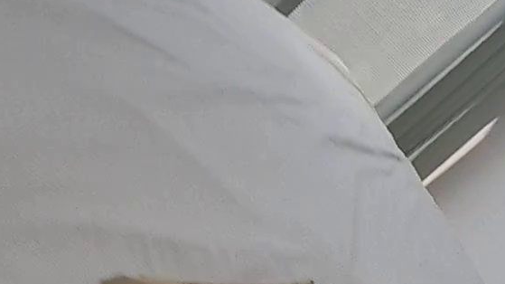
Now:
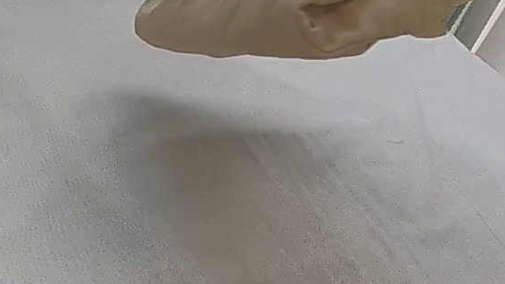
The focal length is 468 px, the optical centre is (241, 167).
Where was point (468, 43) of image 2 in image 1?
[423, 174]
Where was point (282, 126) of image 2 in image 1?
[195, 234]
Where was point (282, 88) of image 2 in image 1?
[213, 186]
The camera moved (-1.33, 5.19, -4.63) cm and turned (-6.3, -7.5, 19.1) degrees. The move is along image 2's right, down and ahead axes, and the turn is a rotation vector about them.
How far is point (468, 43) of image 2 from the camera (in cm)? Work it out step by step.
In image 1: (423, 174)
Lens distortion: too large to triangulate
Depth ~ 203.0 cm
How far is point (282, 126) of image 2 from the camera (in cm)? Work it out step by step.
In image 1: (195, 234)
Lens distortion: small
Corrected for the turn = (195, 234) rotated by (6.3, 7.5, -19.1) degrees = (271, 184)
Disparity in y = 184 - 126 = 58 px
Pixels from centre = 184 - 167 = 17 px
Depth = (focal length * move down - pixels from centre * move ahead) / disparity = (468 * 5.19 - 17 * (-4.63)) / 58 = (2428.92 - (-78.71)) / 58 = 2507.63 / 58 = 43.2 cm
